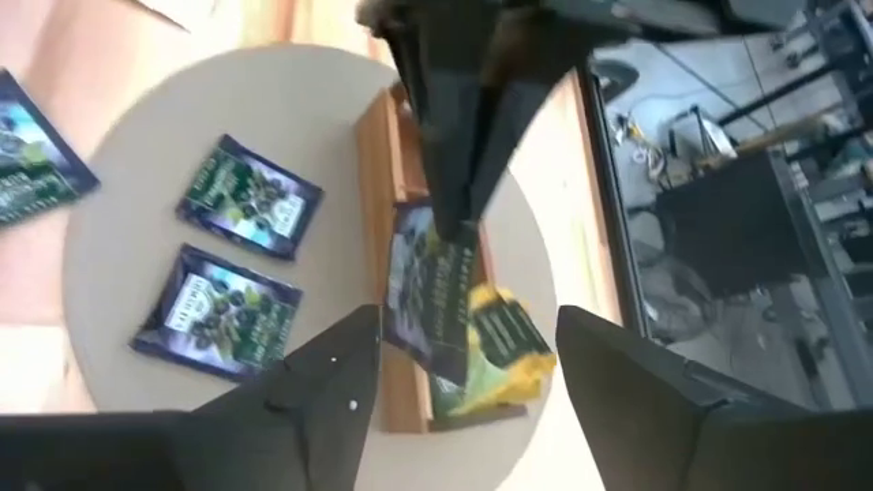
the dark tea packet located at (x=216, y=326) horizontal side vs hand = left
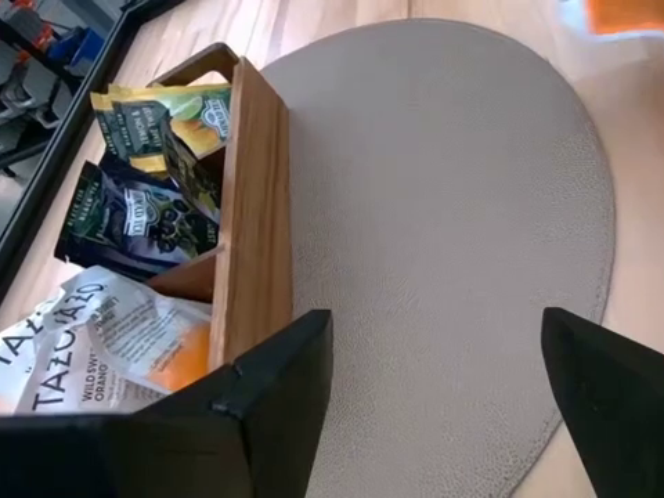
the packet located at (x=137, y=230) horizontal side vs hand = left
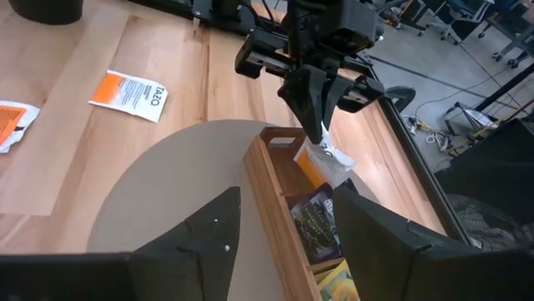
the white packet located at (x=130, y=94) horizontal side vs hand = left
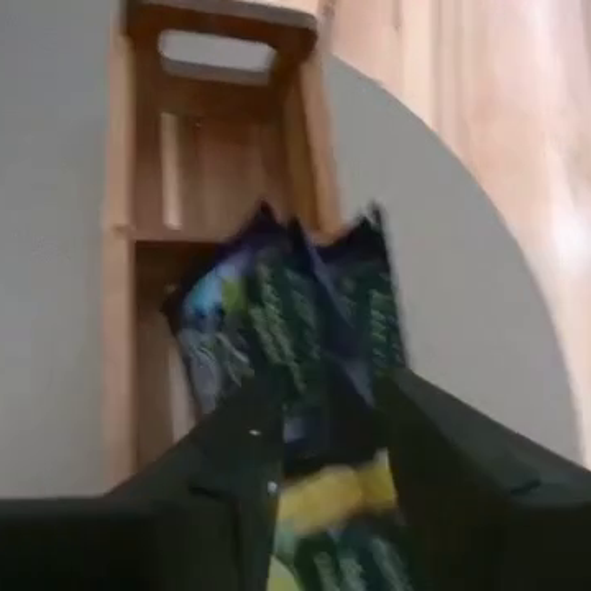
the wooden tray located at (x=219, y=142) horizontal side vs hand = left
